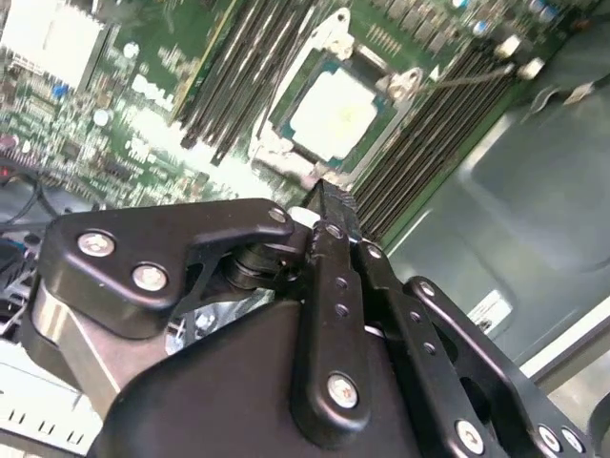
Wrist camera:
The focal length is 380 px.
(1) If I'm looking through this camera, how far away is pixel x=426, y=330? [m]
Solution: Roughly 0.094 m.
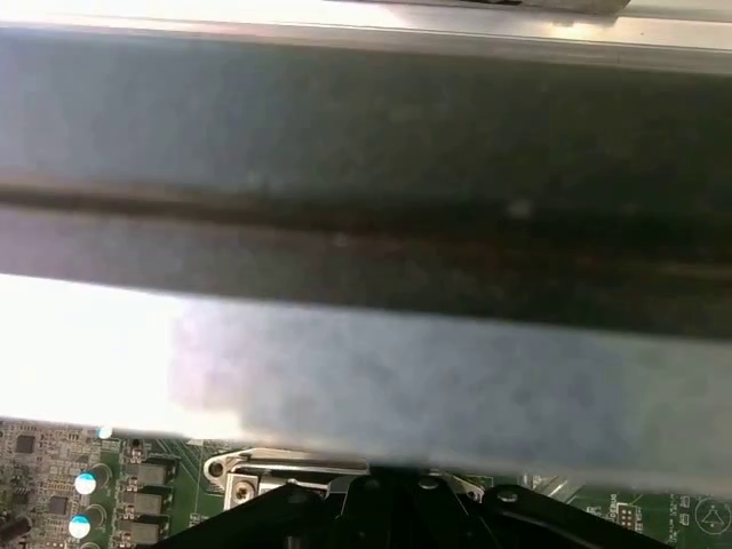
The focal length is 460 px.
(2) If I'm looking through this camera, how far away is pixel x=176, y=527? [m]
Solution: Roughly 0.167 m.
